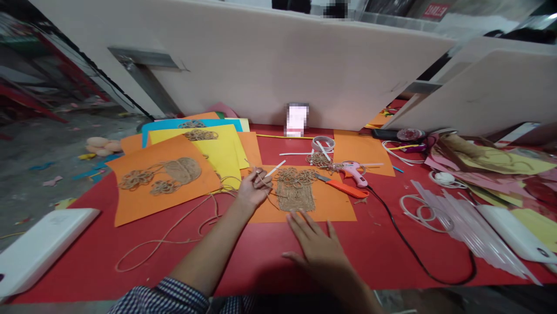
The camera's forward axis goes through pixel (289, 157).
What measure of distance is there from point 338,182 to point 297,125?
332 millimetres

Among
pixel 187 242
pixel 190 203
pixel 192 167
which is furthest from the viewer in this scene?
pixel 192 167

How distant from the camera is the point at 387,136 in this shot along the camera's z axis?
599 millimetres

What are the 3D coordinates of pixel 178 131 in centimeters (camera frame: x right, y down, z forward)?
(-33.0, -10.3, 40.6)

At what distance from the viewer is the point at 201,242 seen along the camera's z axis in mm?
242

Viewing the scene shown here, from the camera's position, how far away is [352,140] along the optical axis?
595 mm

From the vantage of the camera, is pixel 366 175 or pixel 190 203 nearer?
pixel 190 203

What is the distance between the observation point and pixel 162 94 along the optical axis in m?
0.461

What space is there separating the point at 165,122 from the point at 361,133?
765 mm

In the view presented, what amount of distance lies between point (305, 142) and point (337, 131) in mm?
208

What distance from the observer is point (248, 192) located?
0.321 m

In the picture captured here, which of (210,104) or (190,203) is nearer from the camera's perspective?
(190,203)

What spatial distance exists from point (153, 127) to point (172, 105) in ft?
0.525

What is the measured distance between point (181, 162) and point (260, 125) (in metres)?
0.353

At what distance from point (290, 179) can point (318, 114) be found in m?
0.373

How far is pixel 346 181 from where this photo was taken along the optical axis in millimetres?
426

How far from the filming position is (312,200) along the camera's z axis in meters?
0.363

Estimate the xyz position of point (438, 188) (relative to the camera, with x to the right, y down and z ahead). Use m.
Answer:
(0.488, 0.131, 0.445)

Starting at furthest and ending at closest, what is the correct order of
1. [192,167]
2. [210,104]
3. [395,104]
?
1. [395,104]
2. [210,104]
3. [192,167]

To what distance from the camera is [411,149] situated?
558 mm

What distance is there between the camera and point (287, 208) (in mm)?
338

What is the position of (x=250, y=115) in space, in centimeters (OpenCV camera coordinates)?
(-15.5, -22.6, 54.8)
